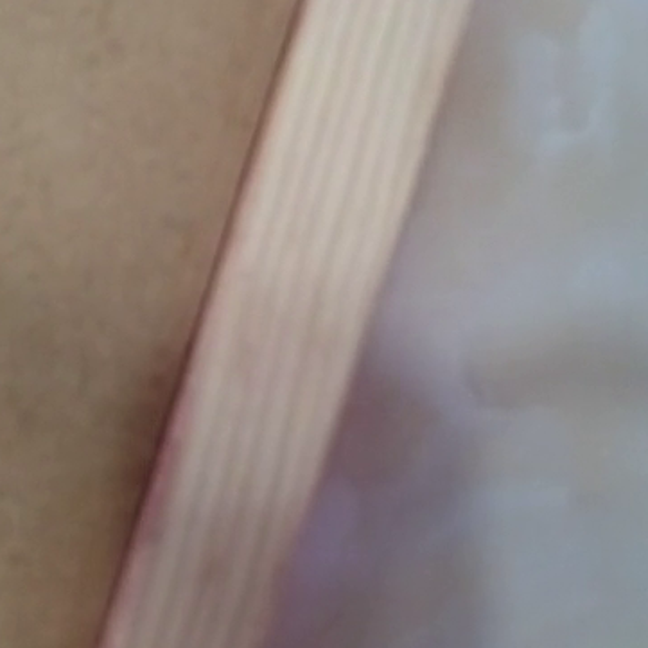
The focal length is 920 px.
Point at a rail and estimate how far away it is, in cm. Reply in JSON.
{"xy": [289, 332], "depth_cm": 9.0}
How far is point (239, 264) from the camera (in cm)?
8.8
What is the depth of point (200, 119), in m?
0.093
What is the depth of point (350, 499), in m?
0.099
